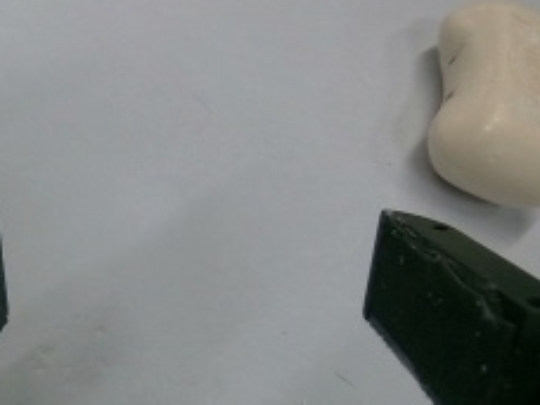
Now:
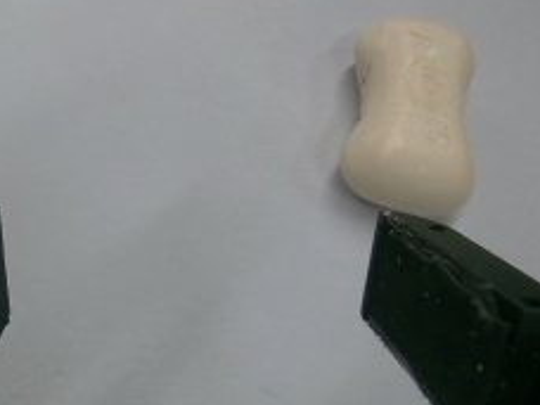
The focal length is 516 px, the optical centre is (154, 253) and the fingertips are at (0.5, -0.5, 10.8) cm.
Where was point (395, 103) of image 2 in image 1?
[497, 81]
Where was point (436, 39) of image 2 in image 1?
[537, 25]
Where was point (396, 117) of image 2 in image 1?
[499, 94]
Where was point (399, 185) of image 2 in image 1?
[497, 168]
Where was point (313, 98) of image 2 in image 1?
[391, 74]
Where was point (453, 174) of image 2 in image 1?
out of view
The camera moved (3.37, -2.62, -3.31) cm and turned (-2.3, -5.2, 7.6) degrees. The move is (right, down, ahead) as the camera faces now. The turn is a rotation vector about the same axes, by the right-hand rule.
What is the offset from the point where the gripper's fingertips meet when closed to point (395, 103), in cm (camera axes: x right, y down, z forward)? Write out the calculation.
In image 1: (497, 81)
Lens distortion: small
Without the rotation = (497, 81) rotated by (2.3, 5.2, -7.6) degrees = (545, -6)
Parallax in x = 545 - 395 = 150 px
Pixels from centre = 545 - 154 = 391 px
Depth = (focal length * move right - pixels from centre * move ahead) / parallax = (516 * 3.37 - 391 * (-3.31)) / 150 = (1738.92 - (-1294.21)) / 150 = 3033.13 / 150 = 20.2 cm
Right of the camera = (x - centre x) * depth / focal length = (395 - 154) * 20.2 / 516 = 9.4 cm
Down from the camera = (y - centre y) * depth / focal length = (103 - 253) * 20.2 / 516 = -5.9 cm
From the fingertips = (right, down, depth) - fingertips = (9.4, -5.9, 20.2) - (0.5, -0.5, 10.8) = (8.9, -5.4, 9.4) cm
Between the fingers? no
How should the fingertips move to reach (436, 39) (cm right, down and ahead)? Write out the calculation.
In image 1: (537, 25)
Lens distortion: small
Without the rotation = (537, 25) rotated by (2.3, 5.2, -7.6) degrees = (585, -76)
Parallax in x = 585 - 436 = 149 px
Pixels from centre = 585 - 154 = 431 px
Depth = (focal length * move right - pixels from centre * move ahead) / parallax = (516 * 3.37 - 431 * (-3.31)) / 149 = (1738.92 - (-1426.61)) / 149 = 3165.53 / 149 = 21.2 cm
Right of the camera ~ 11.7 cm
Down from the camera ~ -9.0 cm
From the fingertips = (right, down, depth) - fingertips = (11.7, -9.0, 21.2) - (0.5, -0.5, 10.8) = (11.2, -8.5, 10.4) cm
Between the fingers? no
